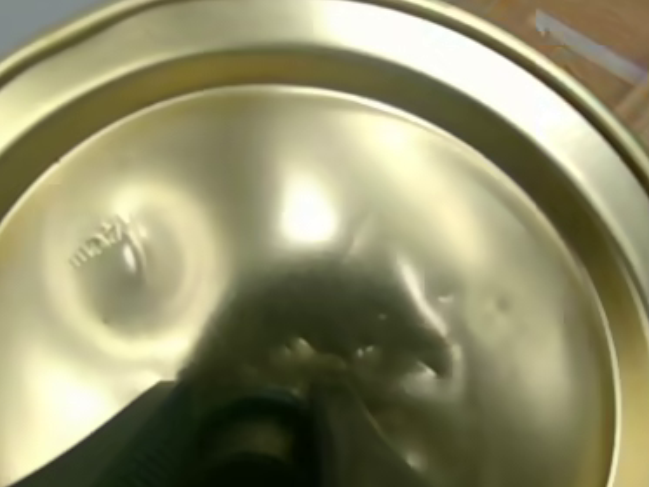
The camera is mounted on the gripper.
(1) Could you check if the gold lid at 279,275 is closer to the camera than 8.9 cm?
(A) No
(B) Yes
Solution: (A)
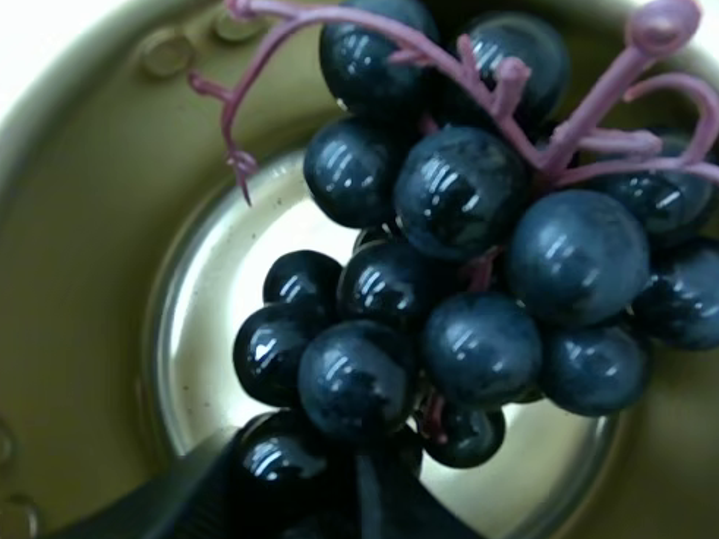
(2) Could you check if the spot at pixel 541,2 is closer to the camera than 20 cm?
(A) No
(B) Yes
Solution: (B)
